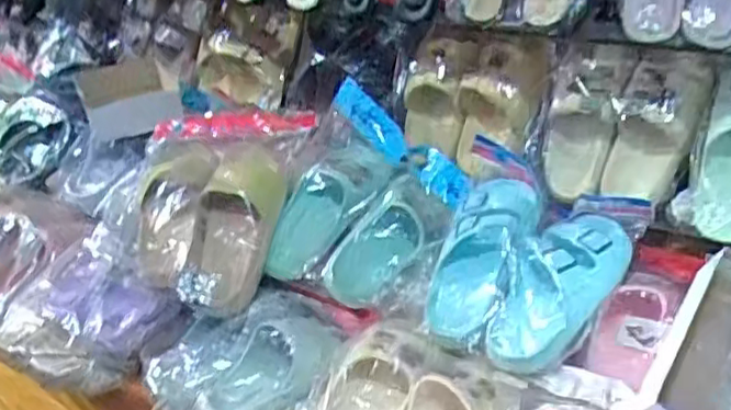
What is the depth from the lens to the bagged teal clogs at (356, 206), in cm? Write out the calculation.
Edges: (359, 84), (267, 274)
Actual size across the view ≈ 29.7 cm
Apparent size = √((359 − 267)² + (274 − 84)²) = 211 px
Focal length ≈ 740 px
Distance = focal length × actual size / apparent size = 740 × 29.7 / 211 = 104.2 cm
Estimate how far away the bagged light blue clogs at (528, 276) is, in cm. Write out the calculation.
Edges: (525, 182), (457, 348)
Actual size across the view ≈ 22.0 cm
Apparent size = √((525 − 457)² + (348 − 182)²) = 179 px
Distance = focal length × actual size / apparent size = 740 × 22.0 / 179 = 90.9 cm
